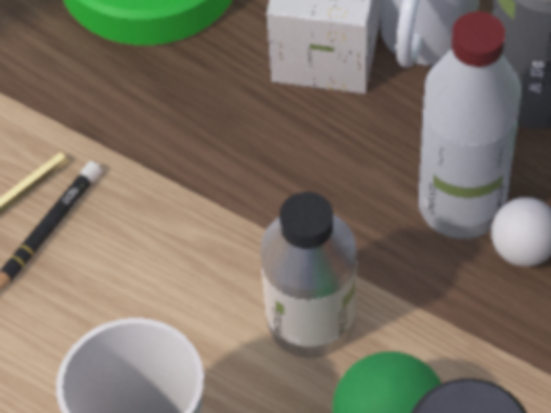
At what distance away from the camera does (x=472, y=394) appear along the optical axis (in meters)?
0.83

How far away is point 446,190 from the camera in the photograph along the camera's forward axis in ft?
3.25

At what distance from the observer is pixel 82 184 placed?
3.448ft

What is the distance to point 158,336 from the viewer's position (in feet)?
2.93

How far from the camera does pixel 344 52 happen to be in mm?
1064

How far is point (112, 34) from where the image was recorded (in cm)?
112.0

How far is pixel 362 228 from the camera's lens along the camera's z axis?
1037mm
